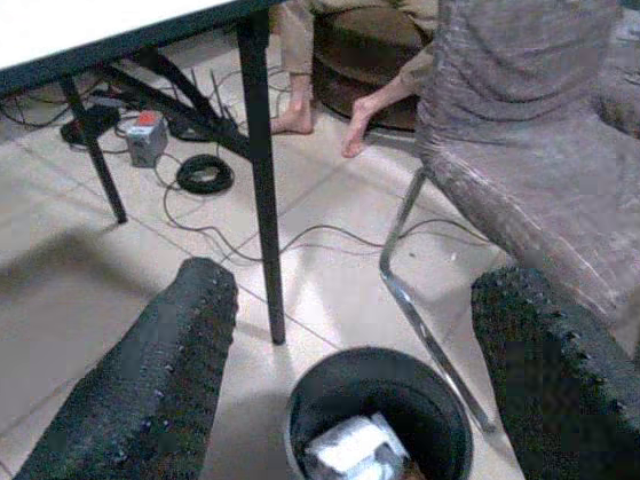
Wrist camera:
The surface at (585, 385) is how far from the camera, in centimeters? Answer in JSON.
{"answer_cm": 7}
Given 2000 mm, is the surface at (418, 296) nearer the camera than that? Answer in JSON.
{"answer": true}
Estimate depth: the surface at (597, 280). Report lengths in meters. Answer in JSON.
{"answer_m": 0.58}
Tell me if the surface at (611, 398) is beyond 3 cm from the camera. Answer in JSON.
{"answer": true}
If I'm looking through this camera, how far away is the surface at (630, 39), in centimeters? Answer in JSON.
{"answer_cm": 114}
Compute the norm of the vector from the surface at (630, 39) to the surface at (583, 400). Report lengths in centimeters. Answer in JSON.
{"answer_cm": 139}
